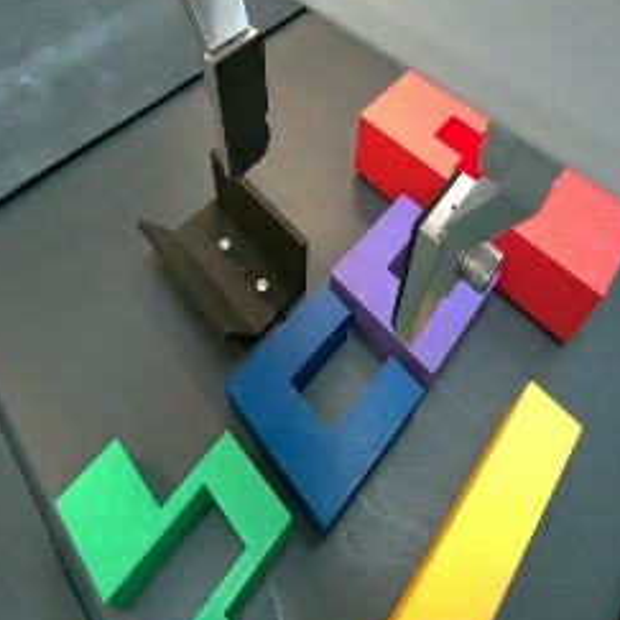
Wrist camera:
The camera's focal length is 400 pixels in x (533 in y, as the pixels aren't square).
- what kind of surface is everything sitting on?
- everything is sitting on a flat, dark grey surface.
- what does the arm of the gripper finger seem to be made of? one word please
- metal
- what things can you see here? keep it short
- red, purple, blue, green and yellow blocks, a black holder and gripper fingers
- farther from camera: the point at column 547, row 417 or the point at column 583, row 373? Use a full sentence.
- Comparing how far the point at column 547, row 417 and the point at column 583, row 373 are from the camera, the farther is the point at column 583, row 373.
- For the point at column 509, row 210 and the point at column 611, row 549, which is farther from the camera? Use a full sentence.
- In terms of distance to the camera, between the point at column 509, row 210 and the point at column 611, row 549 the larger belongs to the point at column 611, row 549.
- how far away is the spot at pixel column 230, row 253 from the camera in this shot
Use a full sentence.
- The spot at pixel column 230, row 253 lies at roughly 35.8 centimeters from the camera.
- What depth would a depth sensor at the camera report for the blue block at pixel column 327, row 470? Use a full sentence.
- Along the camera's viewing axis, the blue block at pixel column 327, row 470 is 25.3 centimeters out.
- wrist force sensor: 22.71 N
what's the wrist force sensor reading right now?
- the wrist force sensor reads 22.71 N.
